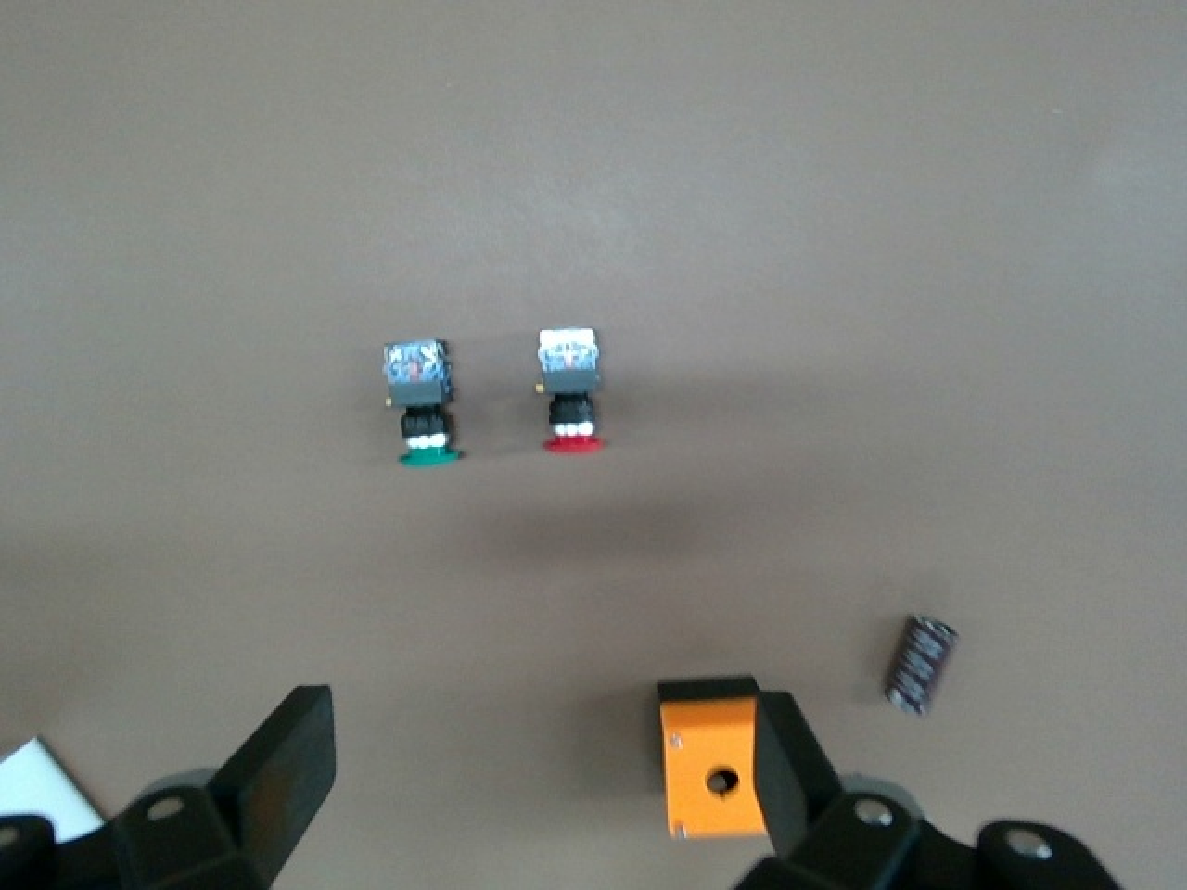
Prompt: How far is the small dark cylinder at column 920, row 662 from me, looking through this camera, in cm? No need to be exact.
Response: 49 cm

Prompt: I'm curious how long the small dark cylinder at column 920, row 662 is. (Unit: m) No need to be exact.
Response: 0.07 m

